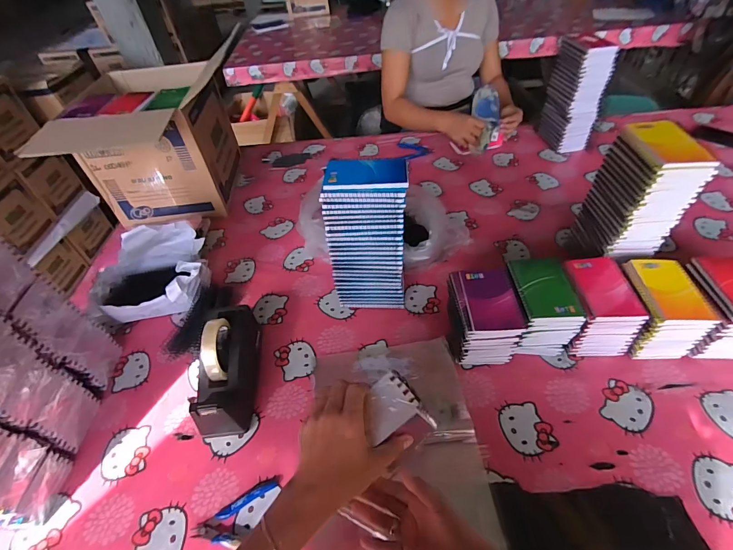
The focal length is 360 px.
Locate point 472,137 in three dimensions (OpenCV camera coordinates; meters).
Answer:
(0.307, -0.397, 1.056)

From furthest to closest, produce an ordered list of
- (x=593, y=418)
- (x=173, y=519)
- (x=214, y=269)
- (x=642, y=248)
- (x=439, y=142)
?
(x=439, y=142), (x=214, y=269), (x=642, y=248), (x=593, y=418), (x=173, y=519)

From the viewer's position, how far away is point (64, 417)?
22.82 inches

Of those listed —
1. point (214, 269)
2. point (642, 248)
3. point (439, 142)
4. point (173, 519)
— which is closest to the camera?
point (173, 519)

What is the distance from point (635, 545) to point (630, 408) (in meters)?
0.192

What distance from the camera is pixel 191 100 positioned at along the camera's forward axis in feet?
2.749

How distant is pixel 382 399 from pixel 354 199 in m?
0.308

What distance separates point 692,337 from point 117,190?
127.1 centimetres

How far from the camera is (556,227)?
2.878 ft

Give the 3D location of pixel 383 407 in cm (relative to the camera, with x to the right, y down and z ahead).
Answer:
(2.0, 15.1, 41.8)

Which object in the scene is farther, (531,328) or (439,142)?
(439,142)

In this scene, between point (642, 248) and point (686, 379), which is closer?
point (686, 379)

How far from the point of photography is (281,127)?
243.0cm

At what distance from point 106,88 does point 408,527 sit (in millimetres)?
1298

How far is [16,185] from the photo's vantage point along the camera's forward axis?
1.805m

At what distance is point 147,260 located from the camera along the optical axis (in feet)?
2.642

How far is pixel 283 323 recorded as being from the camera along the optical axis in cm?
75.1

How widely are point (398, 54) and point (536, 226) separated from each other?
0.669 meters

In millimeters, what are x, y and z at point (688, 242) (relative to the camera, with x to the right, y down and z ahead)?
(739, -74, 836)

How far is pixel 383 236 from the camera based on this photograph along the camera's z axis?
626 millimetres

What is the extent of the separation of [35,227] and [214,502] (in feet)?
6.662

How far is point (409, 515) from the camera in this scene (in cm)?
45.9
